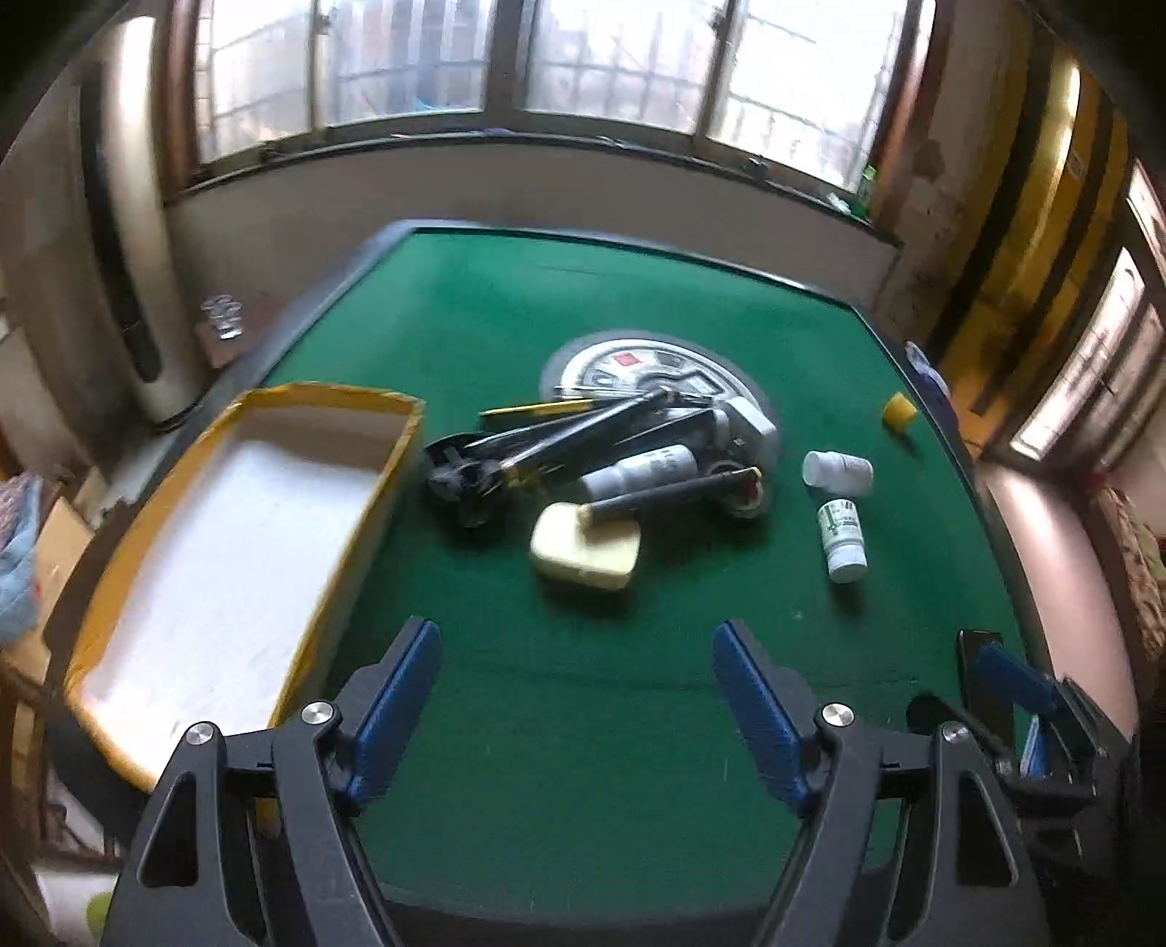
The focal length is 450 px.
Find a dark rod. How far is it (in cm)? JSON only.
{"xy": [671, 492], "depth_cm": 28.0}
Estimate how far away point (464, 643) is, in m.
0.247
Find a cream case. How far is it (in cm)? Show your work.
Location: (587, 547)
Edges: (532, 534), (638, 557)
Size in pixels = √((638 - 532)² + (557 - 534)²) = 108 px
True size ≈ 6.4 cm
Distance = focal length × true size / size in pixels = 450 × 6.4 / 108 = 26.7 cm
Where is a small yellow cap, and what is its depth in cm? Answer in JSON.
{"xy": [898, 414], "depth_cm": 38.1}
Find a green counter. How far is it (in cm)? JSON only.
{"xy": [598, 729], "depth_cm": 22.1}
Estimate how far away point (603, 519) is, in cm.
27.0
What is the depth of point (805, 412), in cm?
38.6
